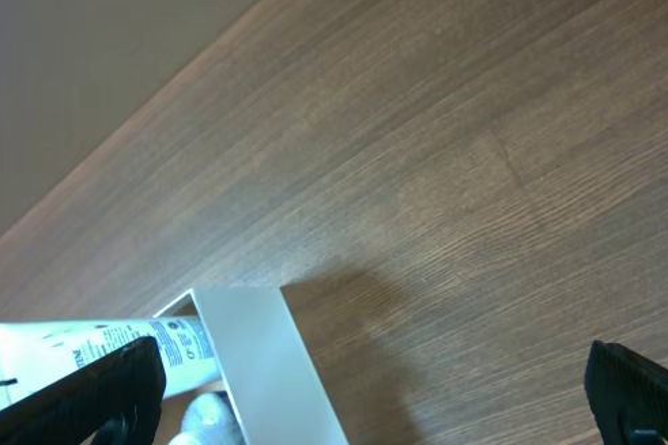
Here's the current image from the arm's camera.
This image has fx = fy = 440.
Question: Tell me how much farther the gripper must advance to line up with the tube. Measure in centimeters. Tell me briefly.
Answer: Still 11.1 cm.

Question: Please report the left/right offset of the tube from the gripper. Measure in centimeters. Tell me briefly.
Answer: Close to 19.6 cm left.

